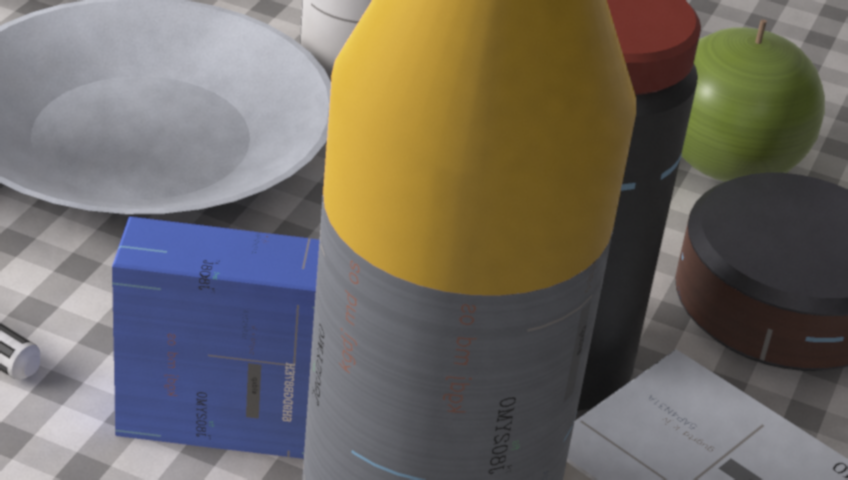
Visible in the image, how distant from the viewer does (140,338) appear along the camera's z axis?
0.559 metres

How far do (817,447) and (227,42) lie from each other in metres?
0.323

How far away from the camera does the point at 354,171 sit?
424 millimetres

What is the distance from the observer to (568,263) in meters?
0.431

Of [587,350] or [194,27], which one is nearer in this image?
[587,350]

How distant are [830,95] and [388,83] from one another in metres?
0.440

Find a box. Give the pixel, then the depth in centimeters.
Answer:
(213,336), 55.7 centimeters

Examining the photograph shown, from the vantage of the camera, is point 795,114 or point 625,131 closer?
point 625,131

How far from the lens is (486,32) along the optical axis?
397 mm

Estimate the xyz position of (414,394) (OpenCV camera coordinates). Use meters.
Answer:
(-0.002, 0.040, 0.449)

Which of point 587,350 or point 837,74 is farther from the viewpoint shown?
point 837,74

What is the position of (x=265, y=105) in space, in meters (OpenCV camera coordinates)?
(-0.067, -0.057, 0.738)

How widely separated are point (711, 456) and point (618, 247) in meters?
0.074

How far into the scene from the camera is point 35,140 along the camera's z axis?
0.711m

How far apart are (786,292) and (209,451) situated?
0.212m

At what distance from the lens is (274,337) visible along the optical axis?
555mm

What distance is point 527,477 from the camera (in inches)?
18.74

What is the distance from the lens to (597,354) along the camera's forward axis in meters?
0.595
